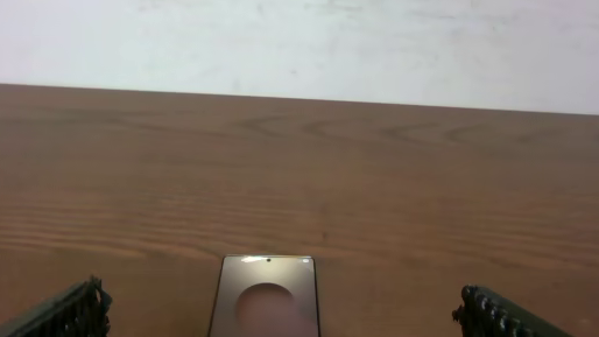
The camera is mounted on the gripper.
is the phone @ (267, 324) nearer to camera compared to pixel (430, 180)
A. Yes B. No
A

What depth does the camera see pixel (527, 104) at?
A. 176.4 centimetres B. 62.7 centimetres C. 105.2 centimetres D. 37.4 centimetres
B

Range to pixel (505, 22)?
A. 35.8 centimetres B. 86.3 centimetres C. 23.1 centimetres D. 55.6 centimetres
D

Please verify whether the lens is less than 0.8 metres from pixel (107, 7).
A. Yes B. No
A

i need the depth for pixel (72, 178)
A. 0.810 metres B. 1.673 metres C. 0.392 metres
C

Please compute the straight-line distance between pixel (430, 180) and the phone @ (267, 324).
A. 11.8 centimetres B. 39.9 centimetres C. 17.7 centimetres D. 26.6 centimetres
D

